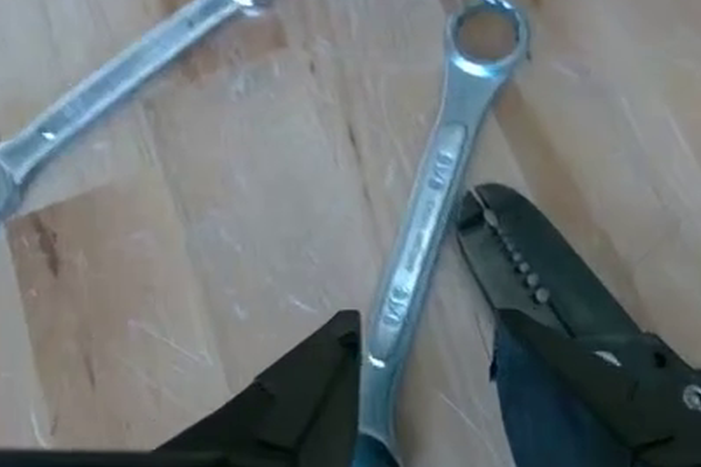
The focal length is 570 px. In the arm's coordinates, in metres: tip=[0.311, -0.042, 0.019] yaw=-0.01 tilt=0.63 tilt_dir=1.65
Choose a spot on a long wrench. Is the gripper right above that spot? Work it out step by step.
Long wrench: pixel (430, 216)
Going straight down, the gripper lands at: (433, 348)
Offset right in the picture ~ 0.000 m
Offset up in the picture ~ 0.032 m
Picture right, in the arm's axes = (cos(yaw), sin(yaw)) = (cos(-0.01), sin(-0.01)) = (1.000, -0.010)
Picture up, in the arm's axes = (-sin(yaw), cos(yaw)) = (0.010, 1.000)
Move = offset right * picture right + offset up * picture up = 0.000 * (1.000, -0.010) + 0.032 * (0.010, 1.000) = (0.000, 0.032) m
New position = tip + move = (0.311, -0.042) + (0.000, 0.032) = (0.311, -0.010) m
Distance to move = sqrt(0.000**2 + 0.032**2) = 0.032 m
Lined up (within 0.02 m)? 0.032 >= 0.02, so no
